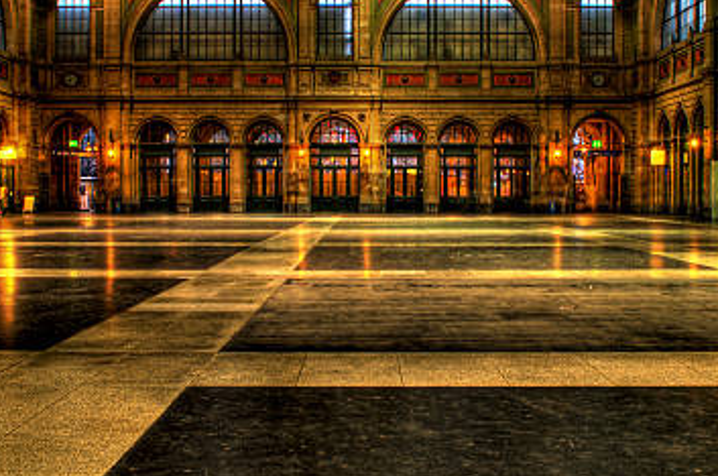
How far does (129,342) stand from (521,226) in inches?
924

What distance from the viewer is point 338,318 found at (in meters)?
8.16

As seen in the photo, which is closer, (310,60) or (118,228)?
(118,228)

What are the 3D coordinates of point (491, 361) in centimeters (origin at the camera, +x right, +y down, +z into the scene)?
(100, 93, 617)

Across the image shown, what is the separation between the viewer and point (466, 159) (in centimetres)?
4583

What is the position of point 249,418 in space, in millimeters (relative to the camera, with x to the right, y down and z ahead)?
(-620, 1013, 4635)

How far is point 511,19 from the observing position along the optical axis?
45.1 metres

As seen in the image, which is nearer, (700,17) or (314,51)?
(700,17)

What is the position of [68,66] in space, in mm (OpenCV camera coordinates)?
(-16341, -9679, 45194)

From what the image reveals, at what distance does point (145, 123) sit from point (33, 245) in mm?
27779

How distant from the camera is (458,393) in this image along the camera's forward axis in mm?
5218

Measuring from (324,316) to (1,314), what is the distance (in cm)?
335

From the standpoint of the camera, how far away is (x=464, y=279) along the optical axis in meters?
11.7

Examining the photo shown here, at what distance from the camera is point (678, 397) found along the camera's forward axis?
5.10m

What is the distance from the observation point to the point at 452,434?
4.32 metres

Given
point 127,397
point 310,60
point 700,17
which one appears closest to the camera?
point 127,397

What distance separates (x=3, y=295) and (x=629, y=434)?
8.00 meters

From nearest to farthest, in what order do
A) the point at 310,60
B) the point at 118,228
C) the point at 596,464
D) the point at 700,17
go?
the point at 596,464 → the point at 118,228 → the point at 700,17 → the point at 310,60

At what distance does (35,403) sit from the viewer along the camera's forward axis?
488 centimetres

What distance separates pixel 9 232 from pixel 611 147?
33.5m

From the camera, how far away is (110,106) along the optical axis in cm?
4510

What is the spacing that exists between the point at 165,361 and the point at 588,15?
43.4m
